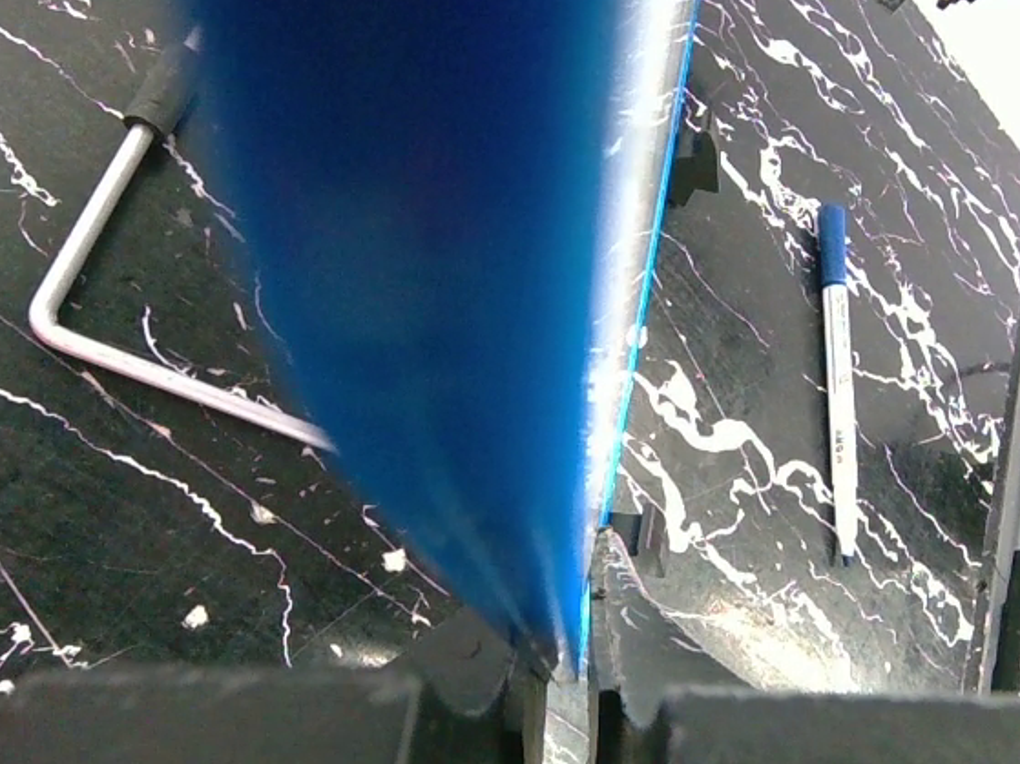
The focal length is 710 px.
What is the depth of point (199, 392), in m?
0.167
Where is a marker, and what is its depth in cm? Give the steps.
Pixel: (831, 219)
Opposite edges: (831, 204), (847, 563)
Apparent size = √((847 − 831)² + (563 − 204)²) = 359 px
Physical size ≈ 15.9 cm
Distance = focal length × physical size / apparent size = 710 × 15.9 / 359 = 31.4 cm
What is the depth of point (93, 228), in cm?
15.9
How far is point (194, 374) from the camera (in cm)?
16.9
